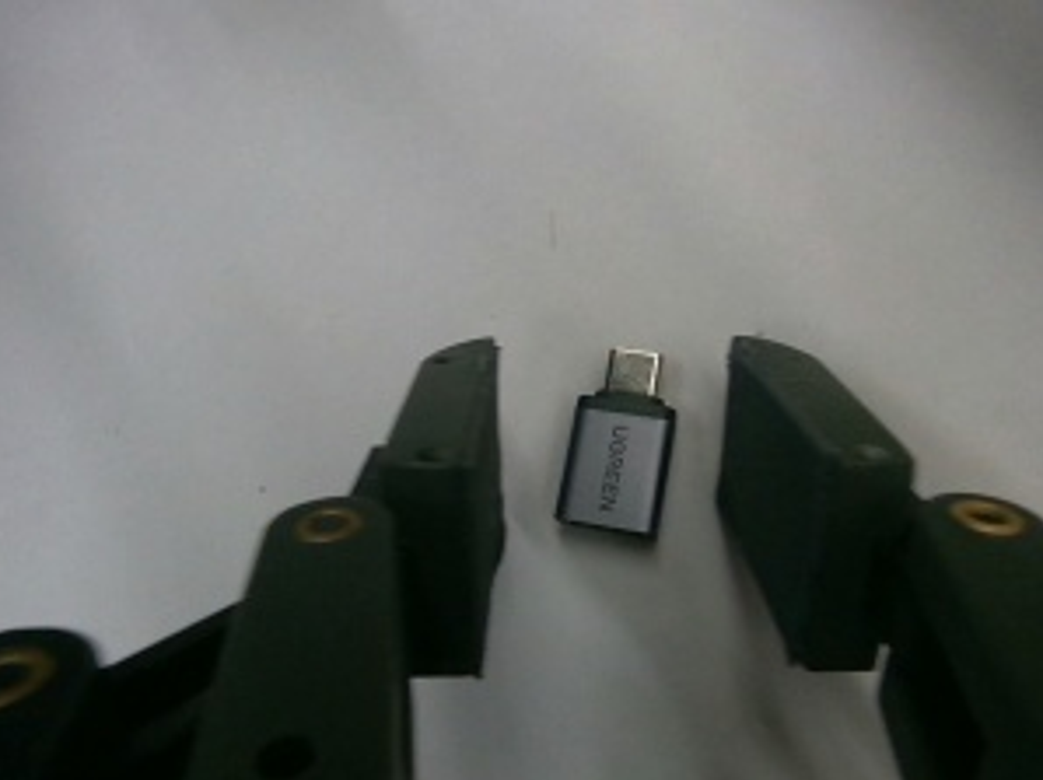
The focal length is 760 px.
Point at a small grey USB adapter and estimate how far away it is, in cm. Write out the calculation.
Pixel: (617, 452)
Opposite edges: (571, 430), (671, 448)
Apparent size = √((671 - 571)² + (448 - 430)²) = 102 px
Physical size ≈ 1.4 cm
Distance from the camera = focal length × physical size / apparent size = 760 × 1.4 / 102 = 10.4 cm
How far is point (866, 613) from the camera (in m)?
0.076
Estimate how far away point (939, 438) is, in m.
0.103
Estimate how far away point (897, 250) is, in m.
0.112
